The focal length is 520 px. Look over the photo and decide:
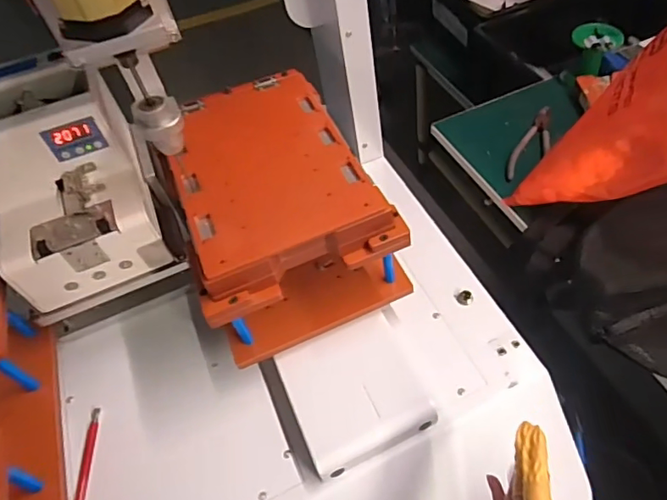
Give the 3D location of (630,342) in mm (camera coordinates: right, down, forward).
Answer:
(297, 93, 490)

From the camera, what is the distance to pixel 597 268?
1.674ft

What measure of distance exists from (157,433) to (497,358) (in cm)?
35.1

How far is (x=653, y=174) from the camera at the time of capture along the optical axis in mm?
469

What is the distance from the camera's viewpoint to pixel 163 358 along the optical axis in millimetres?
593

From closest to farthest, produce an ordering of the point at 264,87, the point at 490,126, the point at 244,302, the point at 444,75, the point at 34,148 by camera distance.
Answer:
the point at 244,302 → the point at 34,148 → the point at 264,87 → the point at 490,126 → the point at 444,75

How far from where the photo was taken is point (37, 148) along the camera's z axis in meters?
0.505

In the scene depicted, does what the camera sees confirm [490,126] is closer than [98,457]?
No

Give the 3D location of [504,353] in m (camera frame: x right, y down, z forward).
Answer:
(0.178, 0.107, 0.524)

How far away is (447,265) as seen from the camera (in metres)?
0.602

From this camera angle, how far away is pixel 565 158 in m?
0.596

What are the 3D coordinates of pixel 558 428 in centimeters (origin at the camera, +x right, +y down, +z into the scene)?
(22.8, 18.0, 50.6)

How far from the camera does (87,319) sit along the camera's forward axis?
24.61 inches

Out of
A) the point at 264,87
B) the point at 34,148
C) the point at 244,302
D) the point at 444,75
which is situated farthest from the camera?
the point at 444,75

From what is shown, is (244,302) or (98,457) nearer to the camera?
(244,302)

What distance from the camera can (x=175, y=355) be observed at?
0.593 meters

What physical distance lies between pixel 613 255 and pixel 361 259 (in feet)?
0.903

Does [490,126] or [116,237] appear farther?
[490,126]

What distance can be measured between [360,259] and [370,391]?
127 mm

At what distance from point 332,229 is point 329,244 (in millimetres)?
20

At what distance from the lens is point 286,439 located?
51.1 centimetres

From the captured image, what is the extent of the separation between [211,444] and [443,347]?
251 millimetres

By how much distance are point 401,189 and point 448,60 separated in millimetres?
751
